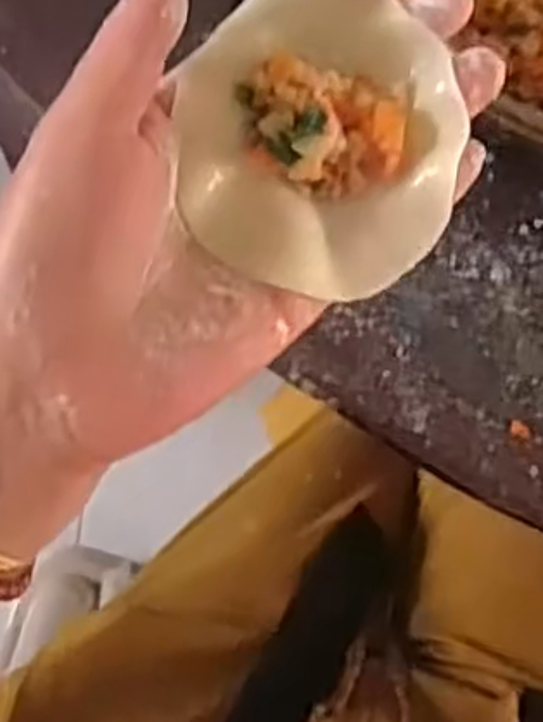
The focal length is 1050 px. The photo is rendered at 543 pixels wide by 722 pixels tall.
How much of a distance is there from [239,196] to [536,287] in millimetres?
143

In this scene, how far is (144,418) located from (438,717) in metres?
0.260

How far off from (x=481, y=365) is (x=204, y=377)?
0.136m

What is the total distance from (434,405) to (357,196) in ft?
0.360

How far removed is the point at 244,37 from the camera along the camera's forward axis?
0.268 meters

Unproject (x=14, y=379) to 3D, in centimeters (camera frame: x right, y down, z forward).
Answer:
(-6.0, 0.4, 24.7)

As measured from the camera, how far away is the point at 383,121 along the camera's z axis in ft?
0.871

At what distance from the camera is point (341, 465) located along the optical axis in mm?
571

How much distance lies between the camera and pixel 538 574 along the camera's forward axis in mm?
522

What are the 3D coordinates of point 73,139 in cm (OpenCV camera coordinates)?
(-4.6, -5.2, 23.9)

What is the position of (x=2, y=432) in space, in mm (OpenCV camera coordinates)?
(-64, 17, 253)

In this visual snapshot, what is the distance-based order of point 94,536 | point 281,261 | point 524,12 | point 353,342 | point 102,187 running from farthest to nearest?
point 94,536 > point 353,342 > point 524,12 > point 281,261 > point 102,187

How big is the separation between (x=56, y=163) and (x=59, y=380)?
0.051m

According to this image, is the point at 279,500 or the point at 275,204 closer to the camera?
the point at 275,204

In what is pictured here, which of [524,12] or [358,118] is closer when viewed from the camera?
[358,118]

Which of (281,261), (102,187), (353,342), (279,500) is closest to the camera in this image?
(102,187)

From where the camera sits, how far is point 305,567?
507 mm

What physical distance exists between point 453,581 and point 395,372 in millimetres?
195

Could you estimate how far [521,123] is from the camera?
0.288 metres

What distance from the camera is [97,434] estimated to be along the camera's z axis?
25.4 cm

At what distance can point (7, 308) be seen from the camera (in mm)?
243

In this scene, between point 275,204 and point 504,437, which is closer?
point 275,204

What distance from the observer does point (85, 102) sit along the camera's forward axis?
0.784ft
